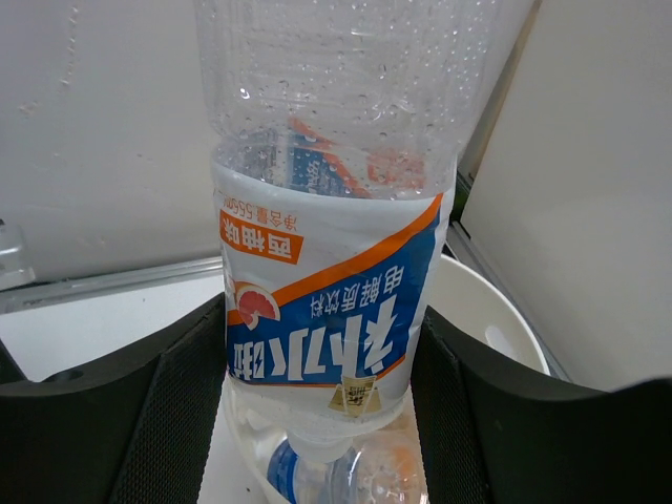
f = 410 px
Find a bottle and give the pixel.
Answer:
(326, 284)
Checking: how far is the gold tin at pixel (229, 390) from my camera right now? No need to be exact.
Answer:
I don't see any gold tin in this image.
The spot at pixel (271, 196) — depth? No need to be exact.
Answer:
Approx. 0.10 m
